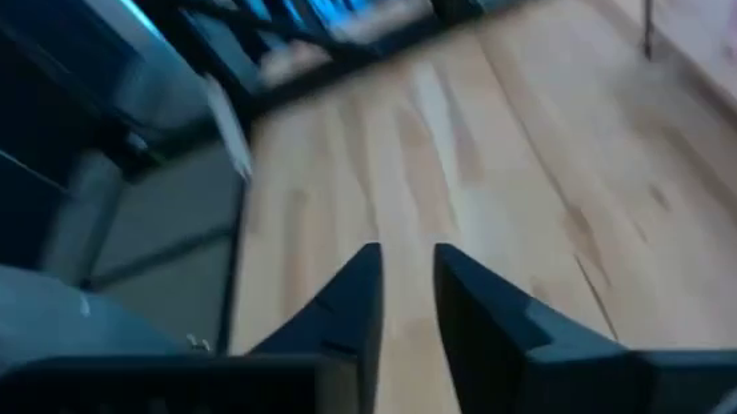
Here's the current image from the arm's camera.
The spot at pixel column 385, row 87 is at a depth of 64 centimetres.
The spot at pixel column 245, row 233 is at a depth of 59 centimetres.
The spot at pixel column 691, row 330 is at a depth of 30 centimetres.
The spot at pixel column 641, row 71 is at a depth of 45 centimetres.
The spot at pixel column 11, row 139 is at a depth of 279 centimetres.
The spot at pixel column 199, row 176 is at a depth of 74 centimetres.
